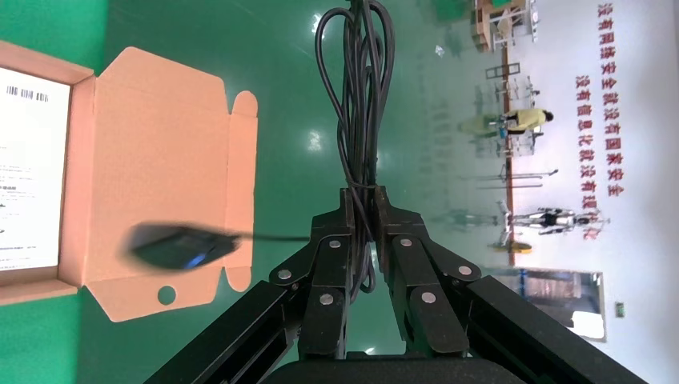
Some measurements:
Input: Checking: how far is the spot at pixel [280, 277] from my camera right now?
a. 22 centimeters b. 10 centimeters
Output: b
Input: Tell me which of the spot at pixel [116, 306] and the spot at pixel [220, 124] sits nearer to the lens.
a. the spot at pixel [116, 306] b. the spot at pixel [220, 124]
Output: a
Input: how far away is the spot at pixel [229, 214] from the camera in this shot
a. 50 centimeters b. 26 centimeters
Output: a
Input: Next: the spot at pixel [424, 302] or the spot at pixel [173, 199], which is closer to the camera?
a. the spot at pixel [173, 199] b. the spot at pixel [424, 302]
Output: b
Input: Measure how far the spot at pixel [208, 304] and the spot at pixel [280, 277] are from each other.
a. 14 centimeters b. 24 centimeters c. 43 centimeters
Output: c
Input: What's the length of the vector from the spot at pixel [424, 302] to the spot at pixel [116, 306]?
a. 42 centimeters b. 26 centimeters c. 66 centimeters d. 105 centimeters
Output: a
